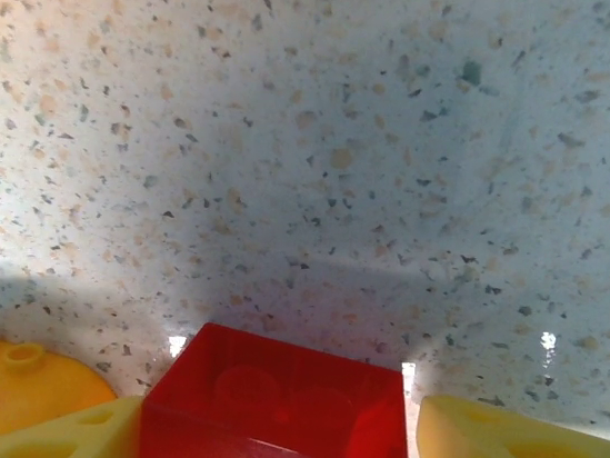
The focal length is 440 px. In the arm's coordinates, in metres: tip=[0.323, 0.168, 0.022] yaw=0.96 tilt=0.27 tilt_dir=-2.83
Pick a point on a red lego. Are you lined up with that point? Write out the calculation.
Red lego: pixel (278, 418)
Going straight down, the gripper lands at: (285, 417)
Gap right in the image ~ 0.001 m
Gap up in the image ~ 0.008 m
Image right, in the arm's axes = (cos(yaw), sin(yaw)) = (cos(0.96), sin(0.96)) = (0.574, 0.819)
Image up, in the arm's axes = (-sin(yaw), cos(yaw)) = (-0.819, 0.574)
Move = gap right * image right + gap up * image up = 0.001 * (0.574, 0.819) + 0.008 * (-0.819, 0.574) = (-0.006, 0.005) m
Target = tip + move = (0.323, 0.168) + (-0.006, 0.005) = (0.317, 0.173) m
Length of the move = sqrt((-0.006)**2 + 0.005**2) = 0.008 m
Lined up (within 0.02 m)? 0.008 < 0.02, so yes
